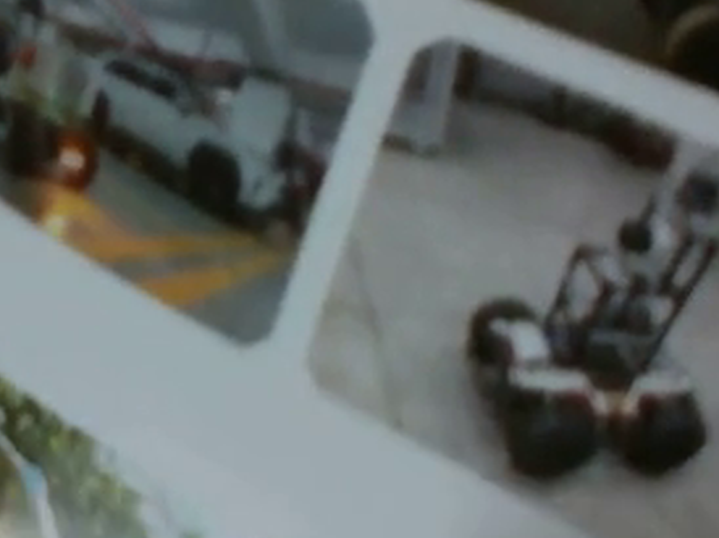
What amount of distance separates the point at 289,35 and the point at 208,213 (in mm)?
17

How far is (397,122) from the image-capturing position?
131mm

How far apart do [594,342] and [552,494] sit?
0.52 inches

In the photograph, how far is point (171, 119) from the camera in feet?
0.45

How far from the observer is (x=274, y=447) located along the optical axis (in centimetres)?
13.9

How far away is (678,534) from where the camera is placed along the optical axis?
130mm

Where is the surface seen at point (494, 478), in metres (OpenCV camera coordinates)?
(0.011, 0.017, 0.133)

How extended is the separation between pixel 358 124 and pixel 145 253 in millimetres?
23

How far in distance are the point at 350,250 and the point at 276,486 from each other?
0.02 m

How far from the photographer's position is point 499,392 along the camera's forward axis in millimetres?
132

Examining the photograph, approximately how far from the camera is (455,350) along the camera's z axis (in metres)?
0.13

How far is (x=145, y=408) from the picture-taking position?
14.3cm

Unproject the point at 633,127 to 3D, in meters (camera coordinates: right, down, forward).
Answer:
(0.021, -0.011, 0.126)

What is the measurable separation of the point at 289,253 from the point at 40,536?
0.04m

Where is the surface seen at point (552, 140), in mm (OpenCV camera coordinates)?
(15, -10, 128)

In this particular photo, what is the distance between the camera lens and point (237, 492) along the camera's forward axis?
14.0cm

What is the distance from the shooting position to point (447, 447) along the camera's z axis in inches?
5.28

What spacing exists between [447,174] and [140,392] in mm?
35
